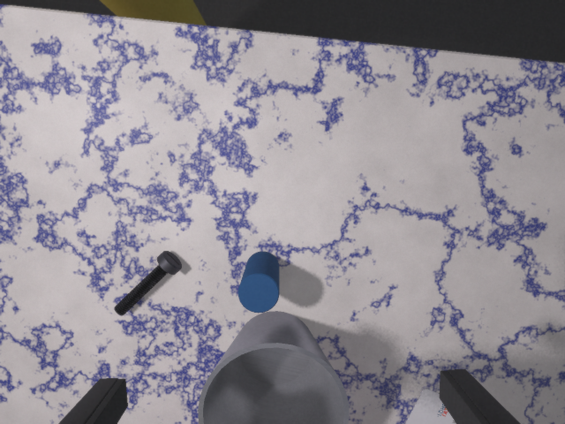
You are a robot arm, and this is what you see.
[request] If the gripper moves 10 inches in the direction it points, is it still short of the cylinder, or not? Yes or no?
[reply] no
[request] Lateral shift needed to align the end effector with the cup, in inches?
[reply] 0.2 inches left
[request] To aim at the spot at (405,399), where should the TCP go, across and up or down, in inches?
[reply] 4.1 inches right / 5.1 inches down
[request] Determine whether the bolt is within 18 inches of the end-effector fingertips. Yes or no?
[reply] yes
